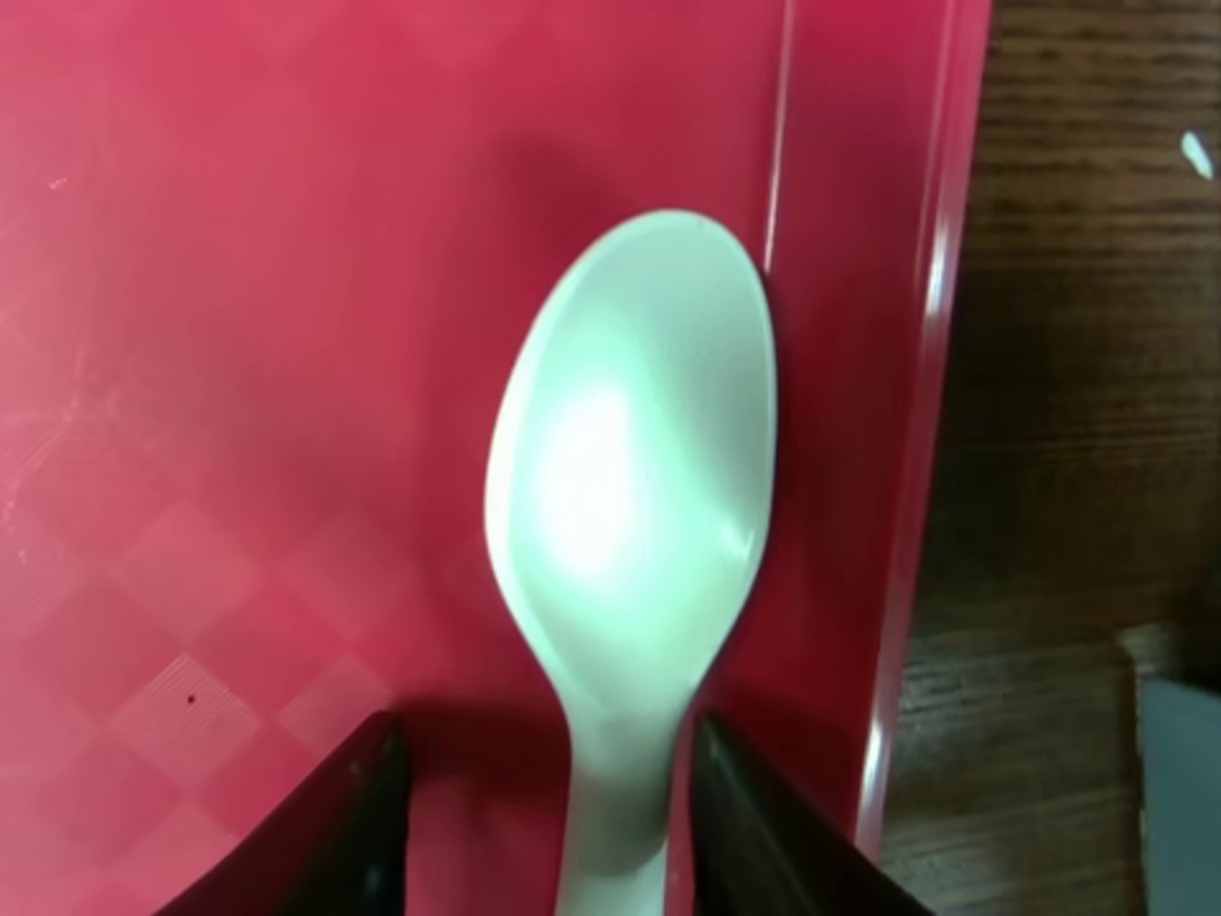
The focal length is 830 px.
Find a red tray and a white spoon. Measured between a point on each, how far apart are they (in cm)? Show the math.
Red tray: at (161, 237), depth ~ 8.4 cm
White spoon: at (632, 461), depth ~ 8.8 cm
Gap in the image plane ~ 5.3 cm
Depth gap = 8.8 - 8.4 = 0.4 cm
Total distance = sqrt(gap in the image plane**2 + depth gap**2) = sqrt(5.3**2 + 0.4**2) = 5.3 cm
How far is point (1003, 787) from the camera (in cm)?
12.4
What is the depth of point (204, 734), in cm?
9.2
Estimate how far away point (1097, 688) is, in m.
0.125
